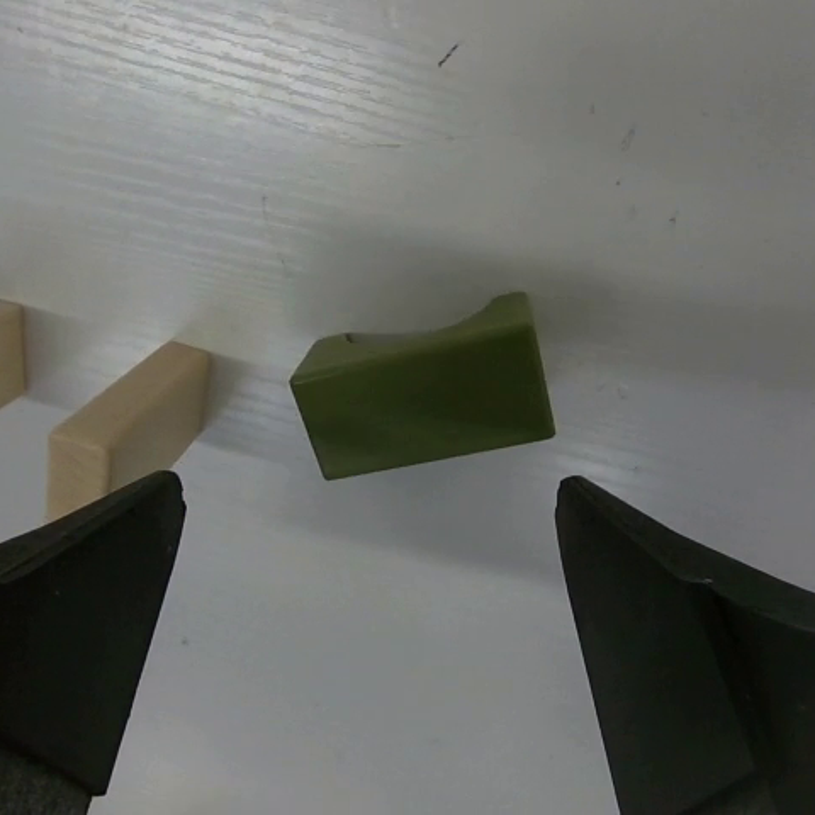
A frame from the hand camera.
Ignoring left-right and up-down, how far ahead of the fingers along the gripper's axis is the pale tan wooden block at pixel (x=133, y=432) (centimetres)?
about 1.2 cm
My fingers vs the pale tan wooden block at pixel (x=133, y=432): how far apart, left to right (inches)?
left 2.1 in
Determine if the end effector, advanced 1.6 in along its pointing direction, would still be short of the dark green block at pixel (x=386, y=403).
no
